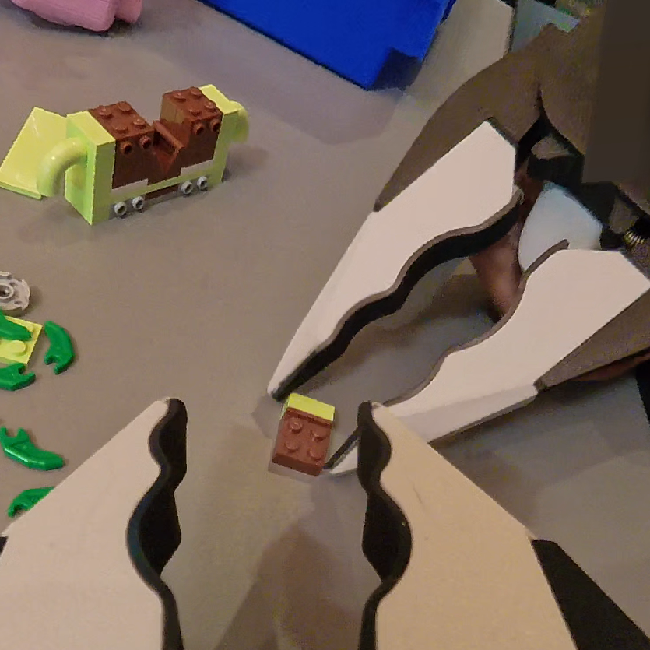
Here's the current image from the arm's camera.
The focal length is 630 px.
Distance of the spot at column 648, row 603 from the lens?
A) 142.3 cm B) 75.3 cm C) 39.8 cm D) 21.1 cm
D
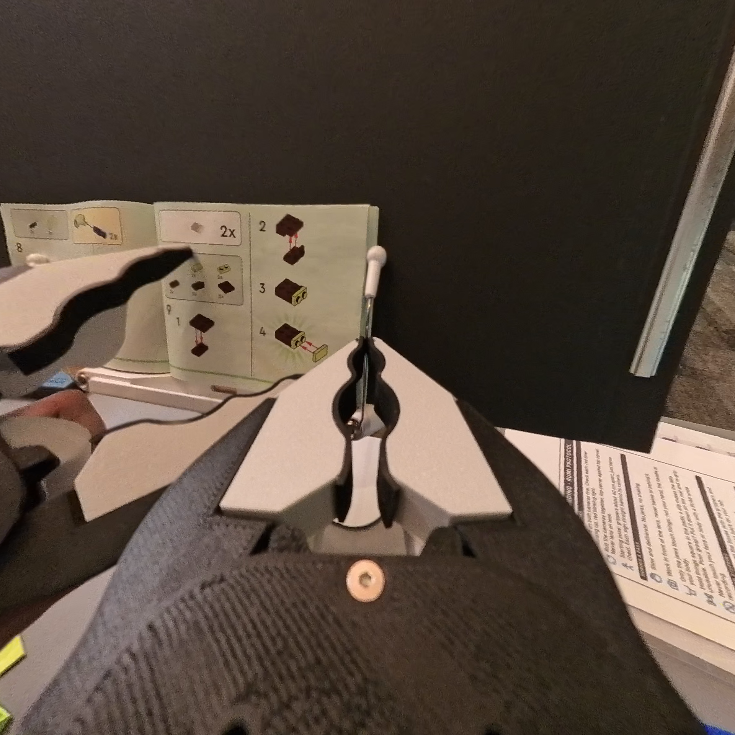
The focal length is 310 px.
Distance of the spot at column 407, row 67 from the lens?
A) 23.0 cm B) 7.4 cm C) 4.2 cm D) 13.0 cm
D
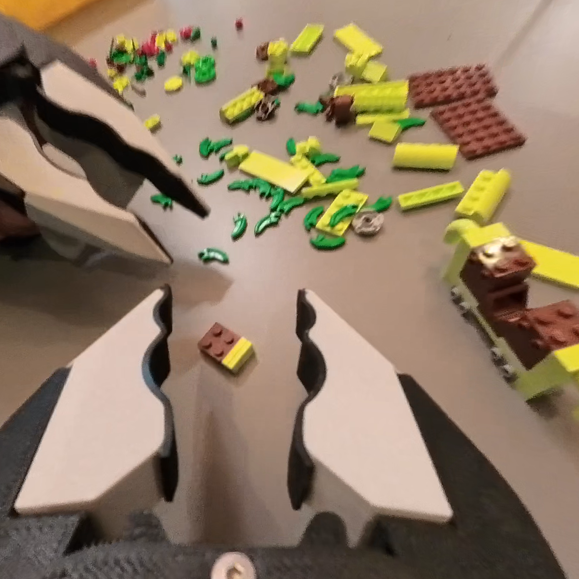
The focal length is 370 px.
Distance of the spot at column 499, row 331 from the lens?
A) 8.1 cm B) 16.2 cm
B
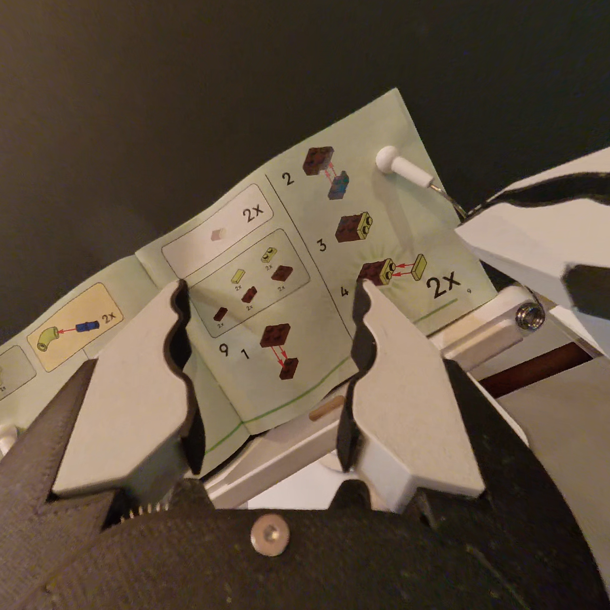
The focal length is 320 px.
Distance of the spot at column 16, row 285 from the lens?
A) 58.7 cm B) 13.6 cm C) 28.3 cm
B
